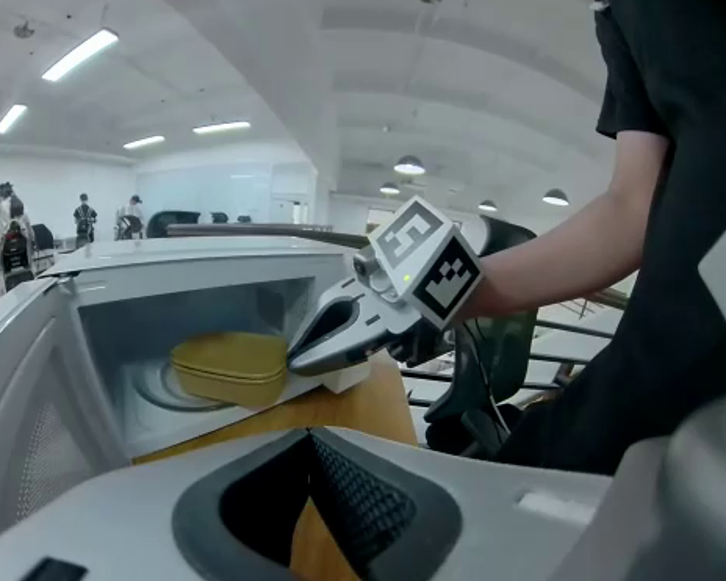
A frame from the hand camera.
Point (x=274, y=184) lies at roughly 178.4 inches from the camera.
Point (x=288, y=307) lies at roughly 15.2 inches from the camera.
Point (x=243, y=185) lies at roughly 172.1 inches from the camera.
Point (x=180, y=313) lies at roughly 15.6 inches from the camera.
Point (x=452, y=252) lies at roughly 6.9 inches from the camera.
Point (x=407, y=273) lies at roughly 7.0 inches from the camera.
